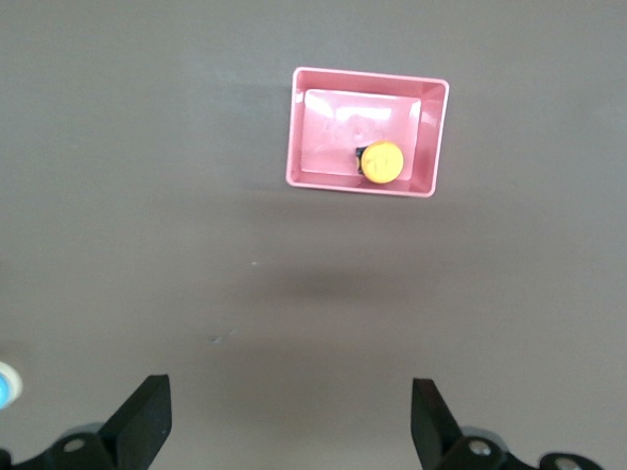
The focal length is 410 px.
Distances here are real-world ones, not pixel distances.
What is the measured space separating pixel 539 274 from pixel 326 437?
1.124ft

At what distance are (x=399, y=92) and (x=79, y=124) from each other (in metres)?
0.351

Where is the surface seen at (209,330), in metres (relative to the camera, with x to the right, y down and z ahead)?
(-0.128, 0.118, 0.508)

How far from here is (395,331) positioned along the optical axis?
505 mm

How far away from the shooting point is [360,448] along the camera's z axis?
1.780 ft

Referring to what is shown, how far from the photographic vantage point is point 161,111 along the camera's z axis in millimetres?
452

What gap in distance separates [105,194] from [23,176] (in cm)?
9.3

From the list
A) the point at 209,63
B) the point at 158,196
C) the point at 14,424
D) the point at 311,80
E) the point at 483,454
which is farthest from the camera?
the point at 14,424

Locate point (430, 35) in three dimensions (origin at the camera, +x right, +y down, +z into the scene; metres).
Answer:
(0.124, -0.211, 0.431)

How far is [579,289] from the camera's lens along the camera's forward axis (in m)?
0.490

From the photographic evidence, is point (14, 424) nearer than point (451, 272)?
No

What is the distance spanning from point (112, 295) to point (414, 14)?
468 mm

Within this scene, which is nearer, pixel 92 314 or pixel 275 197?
pixel 275 197

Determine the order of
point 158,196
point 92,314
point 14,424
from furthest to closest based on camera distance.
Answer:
1. point 14,424
2. point 92,314
3. point 158,196

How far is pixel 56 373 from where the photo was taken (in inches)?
20.61

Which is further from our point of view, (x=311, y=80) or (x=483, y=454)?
(x=311, y=80)

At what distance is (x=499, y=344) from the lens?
1.664 feet

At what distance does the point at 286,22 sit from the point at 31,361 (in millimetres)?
512

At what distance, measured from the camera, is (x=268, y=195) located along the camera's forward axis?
0.470 meters

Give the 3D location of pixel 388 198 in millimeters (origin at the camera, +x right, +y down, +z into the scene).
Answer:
(87, -41, 470)

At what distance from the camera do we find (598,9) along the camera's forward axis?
1.388ft

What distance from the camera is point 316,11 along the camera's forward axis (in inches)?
16.83

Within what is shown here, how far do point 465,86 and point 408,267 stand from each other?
0.695 feet
